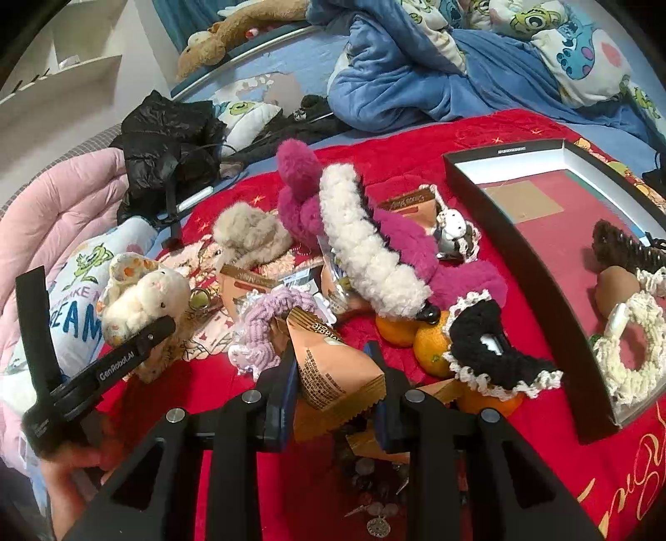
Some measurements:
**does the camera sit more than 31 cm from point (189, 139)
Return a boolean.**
true

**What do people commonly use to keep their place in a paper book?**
A bookmark

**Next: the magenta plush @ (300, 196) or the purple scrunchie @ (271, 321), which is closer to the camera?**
the purple scrunchie

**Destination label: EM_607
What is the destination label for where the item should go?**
The destination label is EM_607.

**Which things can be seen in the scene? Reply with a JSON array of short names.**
["magenta plush", "lilac scrunchie", "black and white scrunchie", "orange snack packet", "oranges", "black-rimmed box", "white plush toy", "red cloth", "pink padded fabric", "blue blanket", "black gripper"]

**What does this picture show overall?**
A black gripper reaches over a red cloth covered with plush toys, scrunchies, snack packets and oranges, with a shallow box to the right and blue bedding behind.

